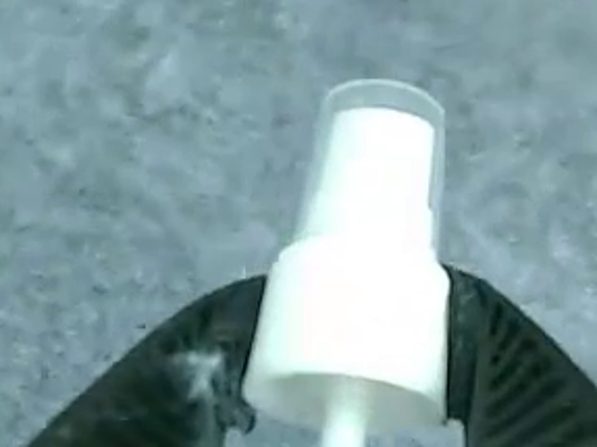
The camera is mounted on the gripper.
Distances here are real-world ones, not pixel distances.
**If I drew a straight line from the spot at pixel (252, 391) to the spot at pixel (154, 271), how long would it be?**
2.7 inches

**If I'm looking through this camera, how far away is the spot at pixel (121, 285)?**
6.9 inches

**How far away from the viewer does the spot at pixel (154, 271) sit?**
6.8 inches

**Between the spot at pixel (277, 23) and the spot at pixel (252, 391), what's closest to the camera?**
The spot at pixel (252, 391)

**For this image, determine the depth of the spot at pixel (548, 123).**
6.3 inches

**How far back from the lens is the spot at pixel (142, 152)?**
6.7 inches

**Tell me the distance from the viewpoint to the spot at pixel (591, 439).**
3.7 inches

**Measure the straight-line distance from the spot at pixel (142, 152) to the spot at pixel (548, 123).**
2.8 inches

